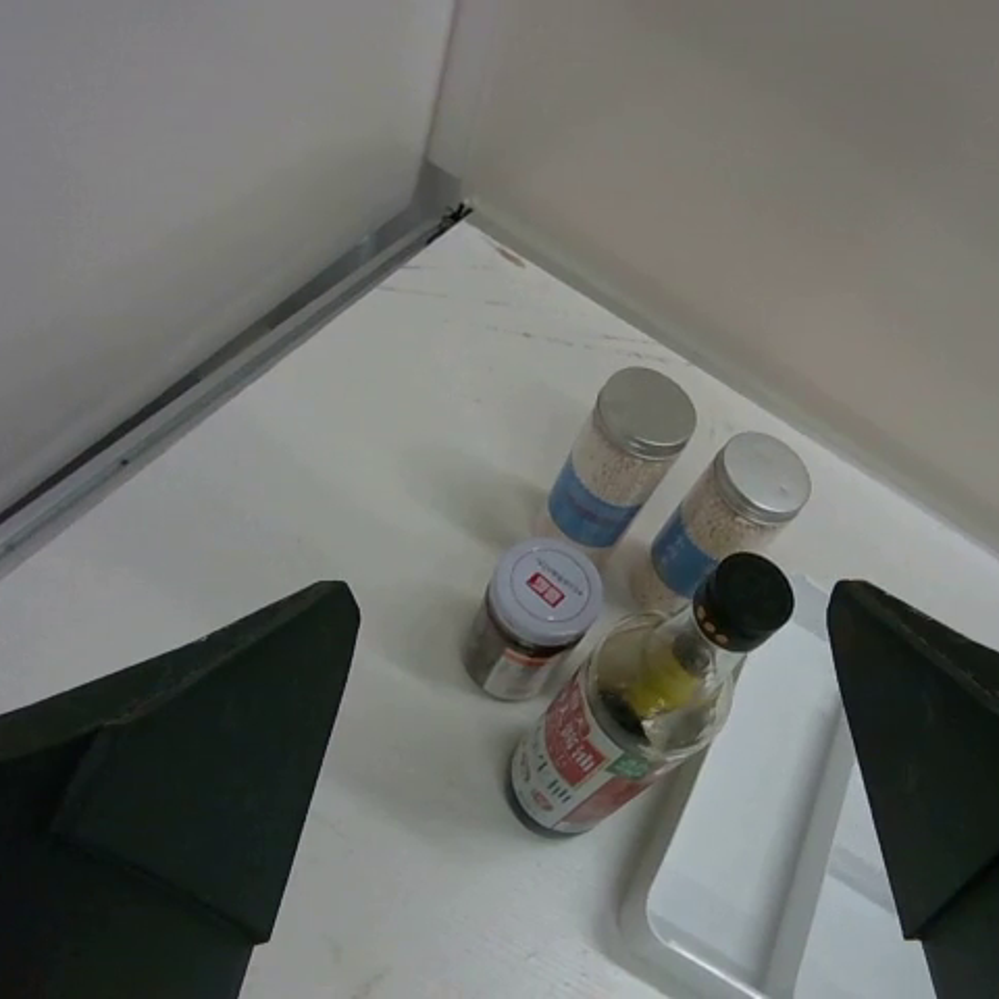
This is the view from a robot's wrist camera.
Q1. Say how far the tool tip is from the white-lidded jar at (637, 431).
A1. That's about 306 millimetres.

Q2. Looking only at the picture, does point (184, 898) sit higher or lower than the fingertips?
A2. Point (184, 898) is lower in the picture.

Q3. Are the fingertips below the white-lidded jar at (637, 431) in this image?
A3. Yes.

